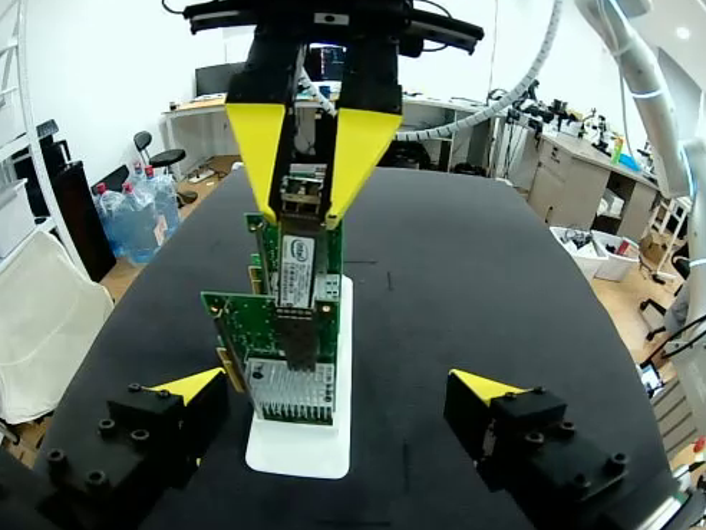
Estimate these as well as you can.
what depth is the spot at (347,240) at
0.437 m

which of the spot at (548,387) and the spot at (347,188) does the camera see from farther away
the spot at (548,387)

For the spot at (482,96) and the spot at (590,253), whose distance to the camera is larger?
the spot at (482,96)

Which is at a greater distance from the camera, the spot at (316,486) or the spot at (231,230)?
the spot at (231,230)

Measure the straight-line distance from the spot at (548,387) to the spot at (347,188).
0.298 m

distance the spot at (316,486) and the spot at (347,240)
0.326 m

